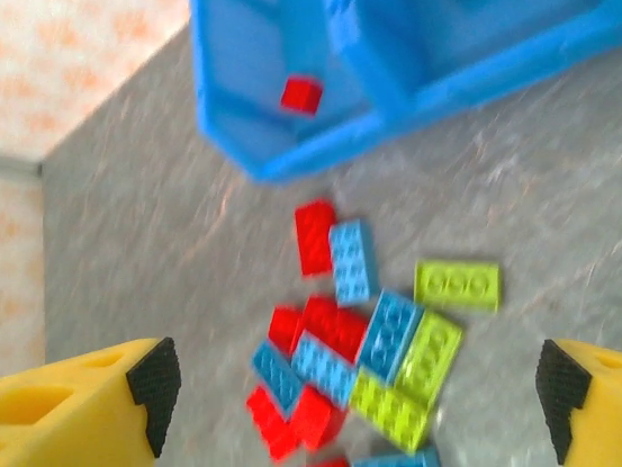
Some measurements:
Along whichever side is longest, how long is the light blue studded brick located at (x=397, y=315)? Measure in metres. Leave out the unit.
0.065
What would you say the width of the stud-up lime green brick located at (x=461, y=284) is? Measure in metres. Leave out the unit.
0.033
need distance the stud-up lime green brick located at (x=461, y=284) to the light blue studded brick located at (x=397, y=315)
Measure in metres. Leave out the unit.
0.055
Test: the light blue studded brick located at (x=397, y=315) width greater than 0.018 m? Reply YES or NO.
YES
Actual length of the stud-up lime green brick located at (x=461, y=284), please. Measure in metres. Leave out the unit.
0.064
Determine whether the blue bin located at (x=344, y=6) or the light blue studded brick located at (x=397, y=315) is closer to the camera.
blue bin
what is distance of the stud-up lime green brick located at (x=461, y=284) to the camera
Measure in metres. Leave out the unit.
0.324
